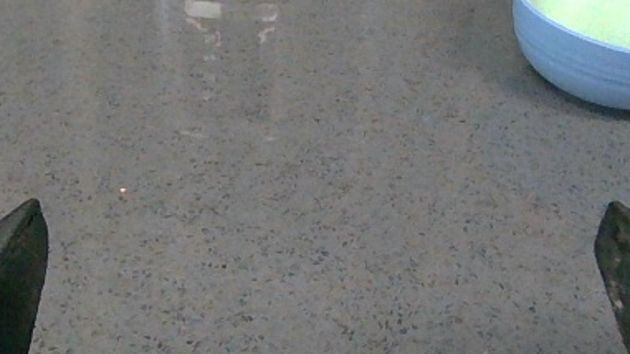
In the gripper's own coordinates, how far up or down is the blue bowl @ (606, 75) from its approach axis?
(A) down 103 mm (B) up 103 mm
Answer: (A) down 103 mm
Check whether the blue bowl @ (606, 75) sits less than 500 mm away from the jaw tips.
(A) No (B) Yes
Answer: (B) Yes
